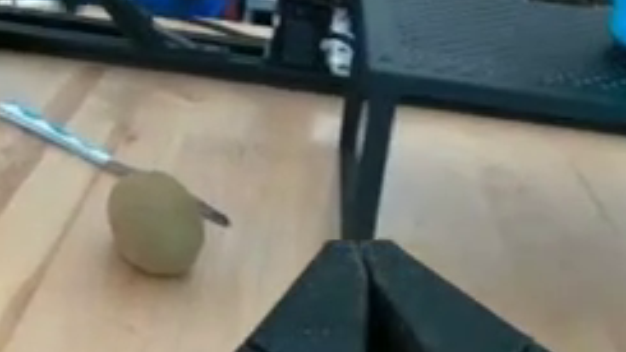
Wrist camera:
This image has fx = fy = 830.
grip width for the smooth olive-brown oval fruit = 5 cm.
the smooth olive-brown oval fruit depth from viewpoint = 47 cm.
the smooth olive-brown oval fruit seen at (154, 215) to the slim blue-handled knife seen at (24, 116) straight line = 21 cm.
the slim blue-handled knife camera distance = 63 cm.
